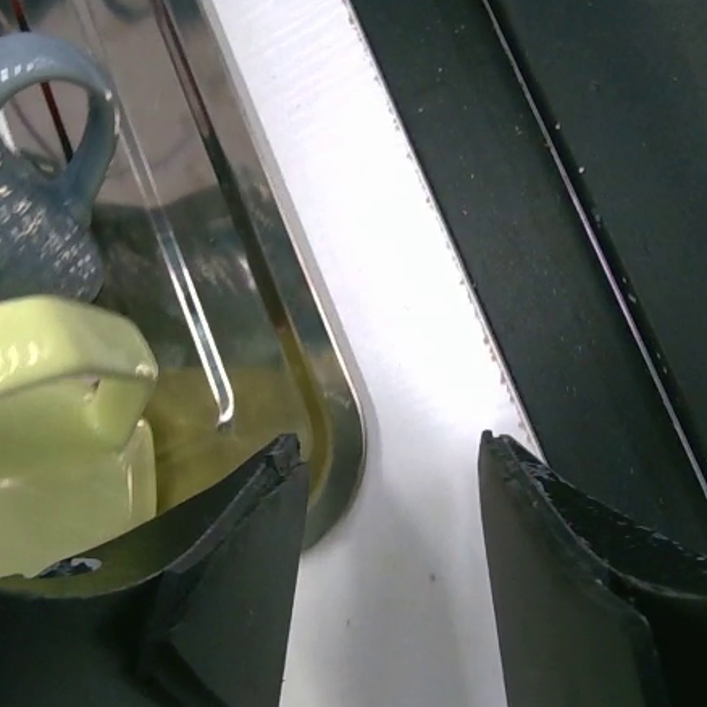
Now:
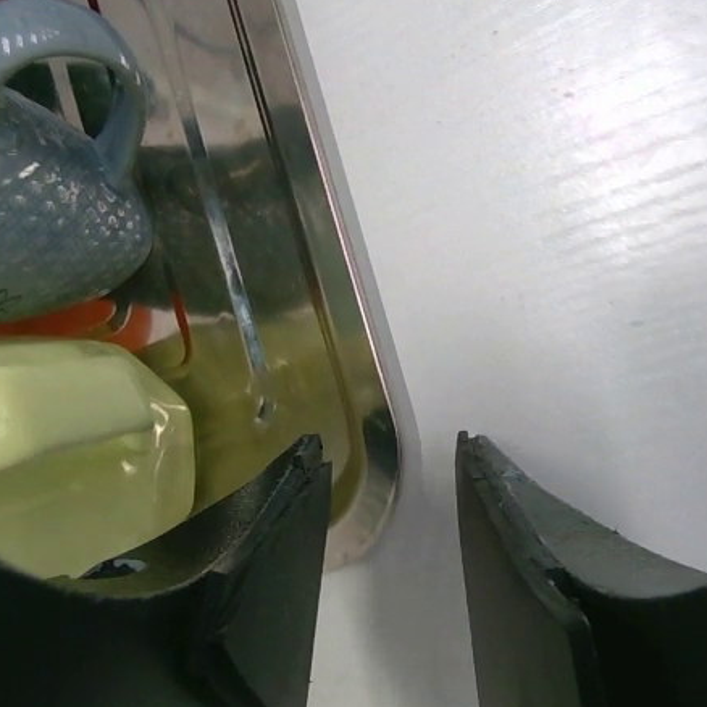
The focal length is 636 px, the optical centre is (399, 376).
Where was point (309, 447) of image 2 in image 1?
on the gripper
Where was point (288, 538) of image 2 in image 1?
on the gripper
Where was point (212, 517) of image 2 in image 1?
on the gripper
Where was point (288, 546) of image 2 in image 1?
on the gripper
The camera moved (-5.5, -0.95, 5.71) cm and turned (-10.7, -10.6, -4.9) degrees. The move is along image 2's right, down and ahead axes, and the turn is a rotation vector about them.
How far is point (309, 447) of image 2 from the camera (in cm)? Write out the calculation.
Match in image 1: it moves with the camera, so can't triangulate
Depth by eye ≈ 13.2 cm
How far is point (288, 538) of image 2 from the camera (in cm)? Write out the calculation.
Match in image 1: it moves with the camera, so can't triangulate
Depth by eye ≈ 9.3 cm
